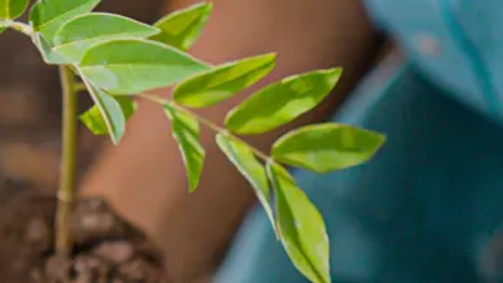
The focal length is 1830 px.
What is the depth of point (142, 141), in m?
0.988
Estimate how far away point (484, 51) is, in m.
0.936
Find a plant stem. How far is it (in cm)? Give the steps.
Position in the image: (67, 166)
Edge pixels: (65, 258), (68, 68)
Apparent size = sqrt((68 - 65)**2 + (258 - 68)**2) = 190 px
True size ~ 7.2 cm
Distance = focal length * true size / apparent size = 1830 * 7.2 / 190 = 69.3 cm
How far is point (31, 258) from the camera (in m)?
0.715
